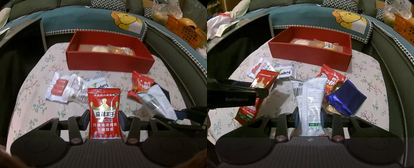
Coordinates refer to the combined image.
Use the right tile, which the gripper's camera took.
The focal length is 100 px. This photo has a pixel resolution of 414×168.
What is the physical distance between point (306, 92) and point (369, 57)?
0.39 m

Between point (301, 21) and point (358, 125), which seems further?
point (301, 21)

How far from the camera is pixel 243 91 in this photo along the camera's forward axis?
8.8 centimetres

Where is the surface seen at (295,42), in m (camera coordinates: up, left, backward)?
(0.169, 0.054, -0.337)

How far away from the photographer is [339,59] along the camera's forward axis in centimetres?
27.0

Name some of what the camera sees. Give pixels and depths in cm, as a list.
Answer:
- red gummy bag (331,79): 26.5 cm
- blue foil packet (347,99): 21.4 cm
- white gum pack (286,72): 27.7 cm
- barcode (299,91): 14.5 cm

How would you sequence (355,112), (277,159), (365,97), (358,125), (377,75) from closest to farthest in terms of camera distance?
1. (277,159)
2. (358,125)
3. (355,112)
4. (365,97)
5. (377,75)

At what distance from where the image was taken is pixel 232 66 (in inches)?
16.84

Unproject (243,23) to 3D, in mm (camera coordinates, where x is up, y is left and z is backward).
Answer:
(368, 381, -367)

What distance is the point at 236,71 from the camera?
1.022 feet

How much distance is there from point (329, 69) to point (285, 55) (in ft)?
0.54

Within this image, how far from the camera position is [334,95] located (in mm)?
219

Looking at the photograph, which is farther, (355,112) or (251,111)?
(355,112)

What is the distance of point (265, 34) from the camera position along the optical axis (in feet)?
1.91

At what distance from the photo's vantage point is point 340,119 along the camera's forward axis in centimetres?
8.1

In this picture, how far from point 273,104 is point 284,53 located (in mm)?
182

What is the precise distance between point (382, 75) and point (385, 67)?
1.87 inches

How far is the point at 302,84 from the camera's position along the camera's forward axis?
0.505 ft
